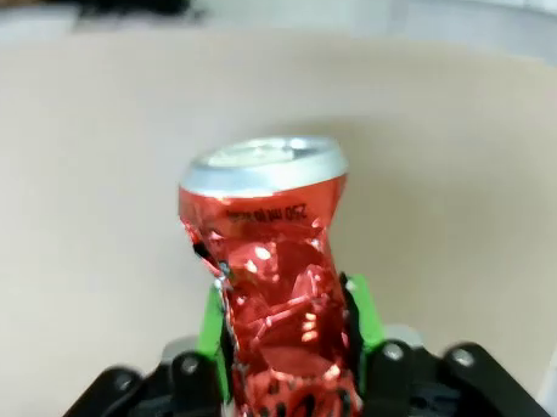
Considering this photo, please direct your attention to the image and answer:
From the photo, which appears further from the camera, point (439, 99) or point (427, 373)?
point (439, 99)

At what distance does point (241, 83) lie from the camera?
22.7 cm

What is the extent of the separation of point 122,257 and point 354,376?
0.175 meters

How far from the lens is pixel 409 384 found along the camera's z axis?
9.7cm

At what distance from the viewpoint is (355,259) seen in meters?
0.240

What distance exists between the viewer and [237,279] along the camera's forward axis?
13.3cm

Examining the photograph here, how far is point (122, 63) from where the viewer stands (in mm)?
231

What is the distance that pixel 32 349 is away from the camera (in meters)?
0.279

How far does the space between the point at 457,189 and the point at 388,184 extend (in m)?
0.039

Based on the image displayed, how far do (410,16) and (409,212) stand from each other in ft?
3.227

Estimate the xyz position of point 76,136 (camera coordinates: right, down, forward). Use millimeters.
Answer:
(-120, -42, 243)

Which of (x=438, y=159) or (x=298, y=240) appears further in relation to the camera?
(x=438, y=159)

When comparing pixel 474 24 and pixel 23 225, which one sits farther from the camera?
pixel 474 24

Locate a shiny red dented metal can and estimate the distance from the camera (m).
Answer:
(270, 270), 0.133 m

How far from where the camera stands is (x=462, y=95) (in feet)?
0.713

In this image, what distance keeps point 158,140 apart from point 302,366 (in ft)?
0.517

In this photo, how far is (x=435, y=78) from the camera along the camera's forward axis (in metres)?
0.217

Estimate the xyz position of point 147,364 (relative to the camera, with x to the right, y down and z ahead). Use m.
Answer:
(-0.085, 0.101, 0.268)
